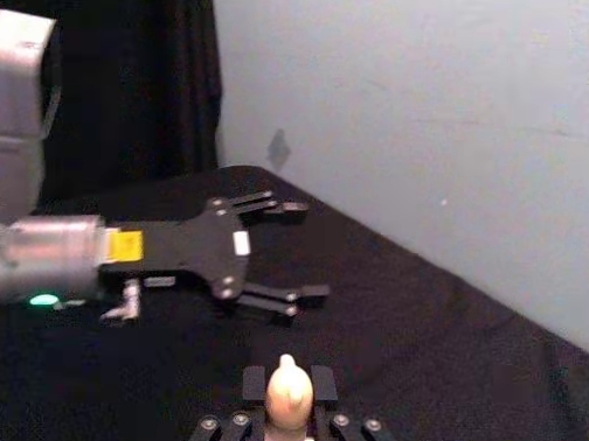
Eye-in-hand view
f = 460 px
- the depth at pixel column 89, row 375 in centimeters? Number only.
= 36.7
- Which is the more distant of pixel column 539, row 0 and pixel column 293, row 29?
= pixel column 293, row 29
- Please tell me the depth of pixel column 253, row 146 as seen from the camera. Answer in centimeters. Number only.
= 84.0
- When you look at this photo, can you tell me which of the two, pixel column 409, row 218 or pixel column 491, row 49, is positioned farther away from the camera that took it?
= pixel column 409, row 218
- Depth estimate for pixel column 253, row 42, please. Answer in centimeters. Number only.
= 75.4
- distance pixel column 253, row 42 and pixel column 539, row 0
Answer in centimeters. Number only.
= 46.5
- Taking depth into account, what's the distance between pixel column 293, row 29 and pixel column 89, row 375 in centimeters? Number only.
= 52.3
